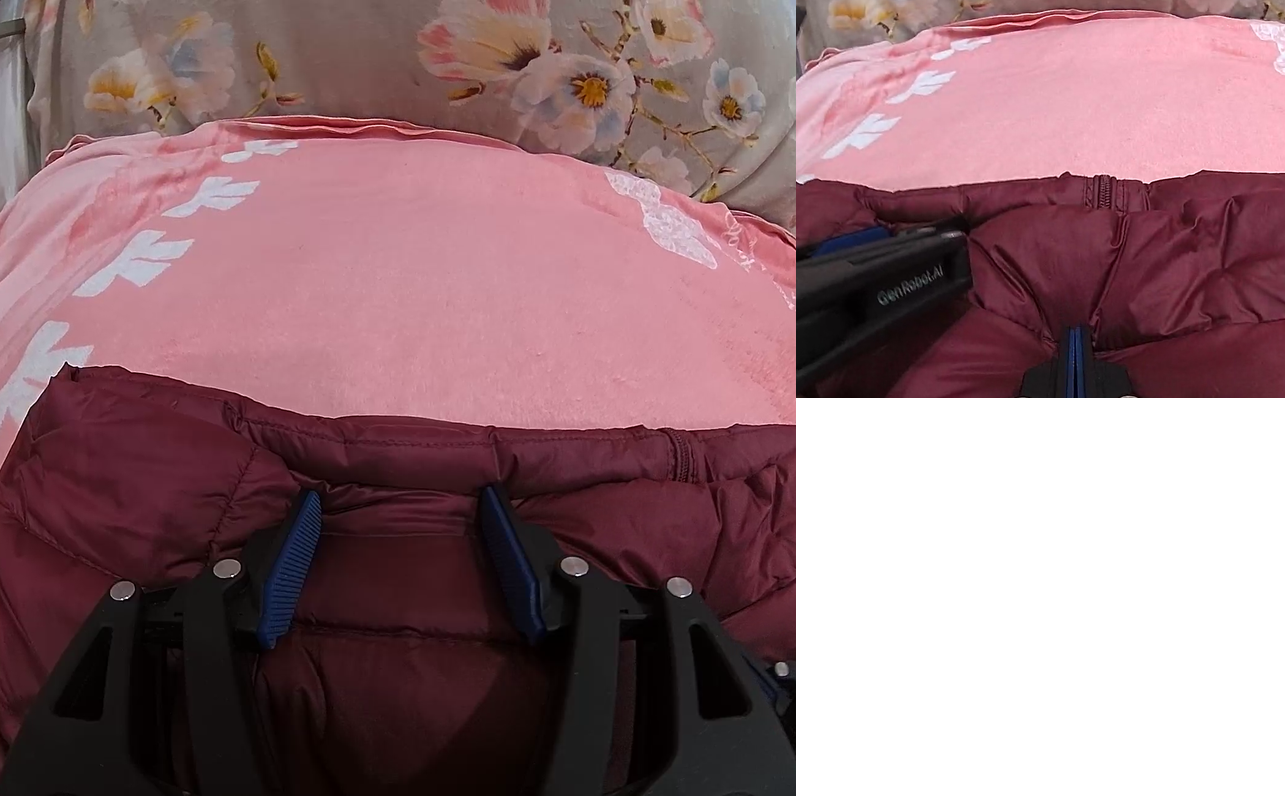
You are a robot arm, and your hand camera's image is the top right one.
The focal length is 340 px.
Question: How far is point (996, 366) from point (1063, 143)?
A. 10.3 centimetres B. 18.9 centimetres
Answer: B.

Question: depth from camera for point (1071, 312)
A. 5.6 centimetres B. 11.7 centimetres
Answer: B.

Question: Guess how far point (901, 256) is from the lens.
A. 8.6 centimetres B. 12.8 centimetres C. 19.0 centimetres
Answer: A.

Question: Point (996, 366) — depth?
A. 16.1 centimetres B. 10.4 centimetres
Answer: B.

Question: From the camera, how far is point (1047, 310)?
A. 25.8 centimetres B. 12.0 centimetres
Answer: B.

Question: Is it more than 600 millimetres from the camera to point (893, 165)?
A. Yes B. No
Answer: B.

